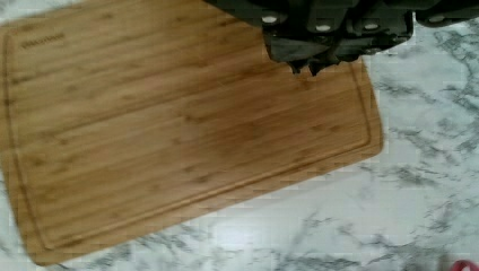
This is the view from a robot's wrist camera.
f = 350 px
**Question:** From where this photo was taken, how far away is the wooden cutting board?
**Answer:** 39 cm or so.

